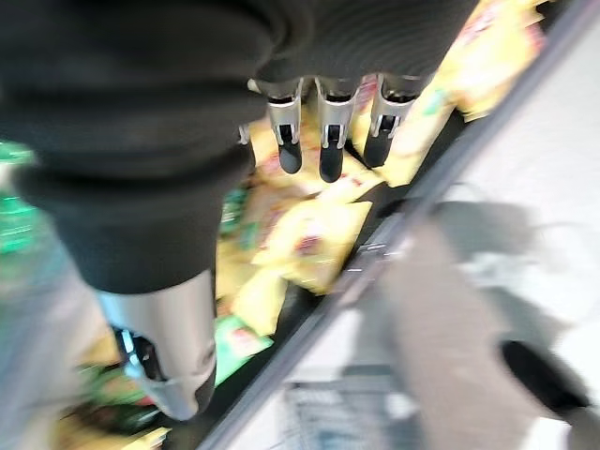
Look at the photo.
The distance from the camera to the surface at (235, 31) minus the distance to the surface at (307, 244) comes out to -0.49 metres.
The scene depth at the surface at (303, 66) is 0.07 metres.
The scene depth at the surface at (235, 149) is 0.07 metres.
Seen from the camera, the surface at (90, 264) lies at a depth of 0.07 metres.
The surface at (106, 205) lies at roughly 0.06 metres from the camera.
